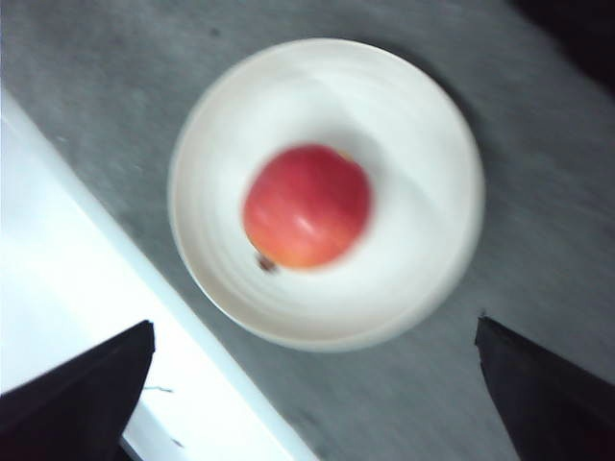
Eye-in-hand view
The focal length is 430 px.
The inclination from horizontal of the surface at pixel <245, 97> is 34°.
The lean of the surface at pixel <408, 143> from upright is 70°.
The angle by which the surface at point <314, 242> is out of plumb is 60°.
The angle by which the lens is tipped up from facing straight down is 14°.
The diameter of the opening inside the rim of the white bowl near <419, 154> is 0.19 m.
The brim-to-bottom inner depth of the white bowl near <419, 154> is 0.02 m.
